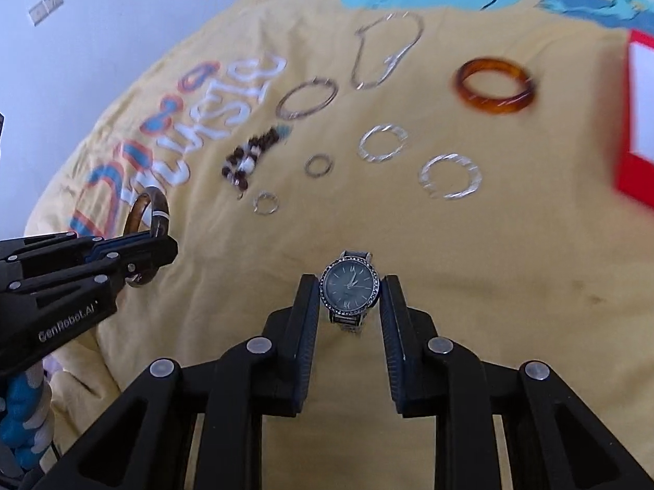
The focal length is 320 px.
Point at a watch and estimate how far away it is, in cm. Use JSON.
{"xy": [349, 287], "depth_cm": 11.4}
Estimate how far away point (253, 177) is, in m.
0.27
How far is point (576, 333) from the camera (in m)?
0.13
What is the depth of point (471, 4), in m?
0.36
